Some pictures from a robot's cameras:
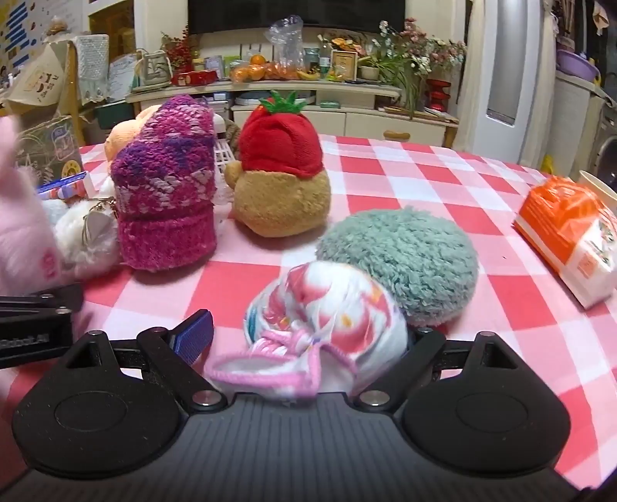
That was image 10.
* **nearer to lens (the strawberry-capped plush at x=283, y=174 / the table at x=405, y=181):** The strawberry-capped plush
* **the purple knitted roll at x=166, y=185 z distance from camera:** 5.9 inches
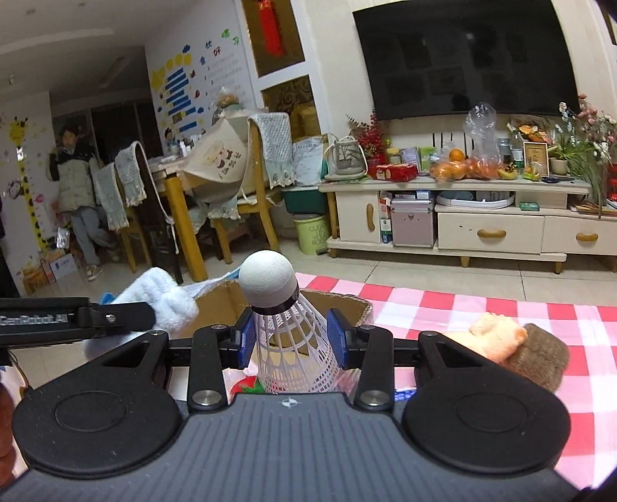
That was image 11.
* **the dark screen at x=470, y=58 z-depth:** 37.0 inches
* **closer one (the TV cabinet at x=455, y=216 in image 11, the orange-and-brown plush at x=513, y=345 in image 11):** The orange-and-brown plush
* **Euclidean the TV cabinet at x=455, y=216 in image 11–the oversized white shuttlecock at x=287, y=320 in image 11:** 47.1 inches
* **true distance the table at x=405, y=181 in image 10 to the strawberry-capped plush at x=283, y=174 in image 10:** 7.2 inches
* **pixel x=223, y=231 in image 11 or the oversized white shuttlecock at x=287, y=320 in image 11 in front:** The oversized white shuttlecock at x=287, y=320 in image 11
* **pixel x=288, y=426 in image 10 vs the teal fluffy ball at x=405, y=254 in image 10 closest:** Pixel x=288, y=426 in image 10
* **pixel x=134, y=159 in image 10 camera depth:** 5.3 inches
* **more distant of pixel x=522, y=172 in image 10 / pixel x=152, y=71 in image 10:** Pixel x=152, y=71 in image 10
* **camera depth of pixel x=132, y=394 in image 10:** 2.0 inches
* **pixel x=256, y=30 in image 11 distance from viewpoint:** 59.3 inches
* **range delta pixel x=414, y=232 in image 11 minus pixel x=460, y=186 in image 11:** 7.0 inches
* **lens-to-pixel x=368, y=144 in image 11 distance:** 54.8 inches
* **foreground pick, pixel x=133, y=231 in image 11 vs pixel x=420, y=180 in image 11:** Pixel x=420, y=180 in image 11
